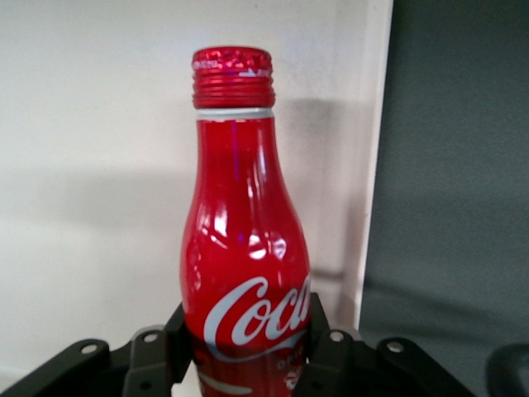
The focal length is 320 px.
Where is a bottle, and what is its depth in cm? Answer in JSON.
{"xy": [245, 279], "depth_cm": 9.9}
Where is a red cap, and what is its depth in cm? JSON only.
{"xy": [232, 74], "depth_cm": 9.2}
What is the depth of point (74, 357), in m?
0.096
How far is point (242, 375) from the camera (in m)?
0.110
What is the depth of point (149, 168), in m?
0.180
